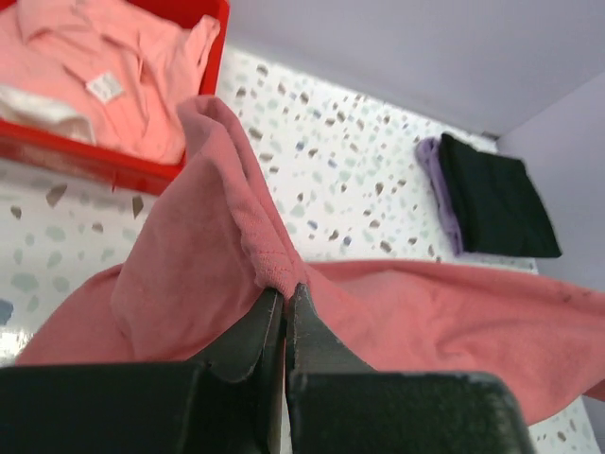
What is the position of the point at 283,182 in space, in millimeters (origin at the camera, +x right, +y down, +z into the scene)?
(-35, -66, 506)

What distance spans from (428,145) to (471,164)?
83 mm

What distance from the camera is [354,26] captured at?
57.8cm

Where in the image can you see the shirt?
(444, 322)

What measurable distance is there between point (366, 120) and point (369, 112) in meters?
0.025

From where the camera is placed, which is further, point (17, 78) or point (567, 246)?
point (567, 246)

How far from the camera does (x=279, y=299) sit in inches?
4.73

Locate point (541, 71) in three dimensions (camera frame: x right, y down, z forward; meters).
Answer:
(0.455, -0.310, 0.712)

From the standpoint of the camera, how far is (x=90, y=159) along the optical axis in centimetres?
31.8

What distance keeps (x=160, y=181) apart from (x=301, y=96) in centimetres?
32.4

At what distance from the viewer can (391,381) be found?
3.3cm

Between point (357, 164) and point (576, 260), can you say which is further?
point (576, 260)

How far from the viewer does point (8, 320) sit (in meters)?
0.305

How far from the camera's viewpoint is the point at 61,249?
344 mm

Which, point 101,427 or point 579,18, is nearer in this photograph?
point 101,427

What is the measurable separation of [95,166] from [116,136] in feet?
0.179

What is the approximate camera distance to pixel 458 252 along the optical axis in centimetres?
62.2

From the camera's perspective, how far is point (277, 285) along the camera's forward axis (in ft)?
0.432
